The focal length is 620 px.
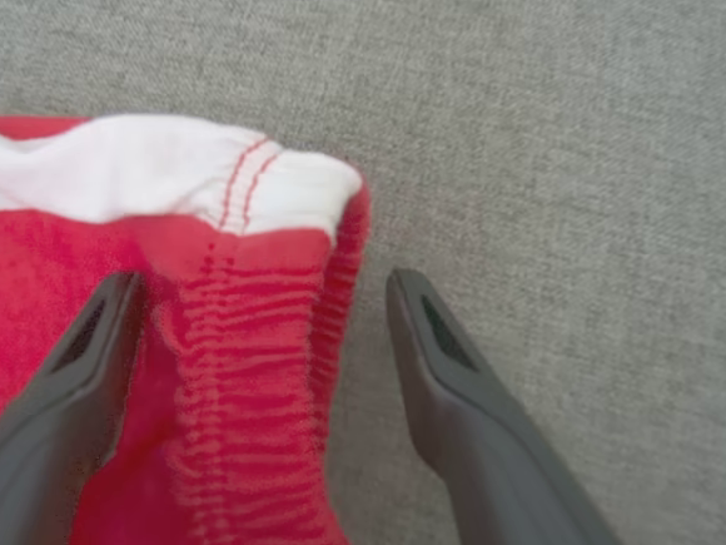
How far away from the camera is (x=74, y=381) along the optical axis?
7.7 cm

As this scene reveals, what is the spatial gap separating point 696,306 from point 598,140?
3.3 cm

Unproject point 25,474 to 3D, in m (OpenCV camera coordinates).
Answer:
(-0.037, 0.022, 0.065)

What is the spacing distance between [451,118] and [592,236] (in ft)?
0.107

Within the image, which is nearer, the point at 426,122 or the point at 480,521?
the point at 480,521

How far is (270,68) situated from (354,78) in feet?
0.055

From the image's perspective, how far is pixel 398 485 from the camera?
0.103 metres

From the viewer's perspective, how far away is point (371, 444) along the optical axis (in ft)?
0.341

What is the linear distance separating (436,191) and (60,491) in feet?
0.253

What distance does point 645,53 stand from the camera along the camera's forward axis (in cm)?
12.3

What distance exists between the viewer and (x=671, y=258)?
0.113m

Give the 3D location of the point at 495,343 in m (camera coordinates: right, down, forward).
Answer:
(0.022, 0.012, 0.108)

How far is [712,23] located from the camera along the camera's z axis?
12.6cm

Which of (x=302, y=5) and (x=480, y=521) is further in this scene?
(x=302, y=5)

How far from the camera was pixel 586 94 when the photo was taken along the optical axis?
0.120 metres

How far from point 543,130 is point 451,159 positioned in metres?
0.018

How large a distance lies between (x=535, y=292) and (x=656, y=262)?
0.072ft

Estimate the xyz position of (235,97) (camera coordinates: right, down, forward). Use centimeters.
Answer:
(-2.5, -3.4, 11.7)

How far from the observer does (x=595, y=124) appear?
0.119 meters

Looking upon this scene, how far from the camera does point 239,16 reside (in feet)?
0.397
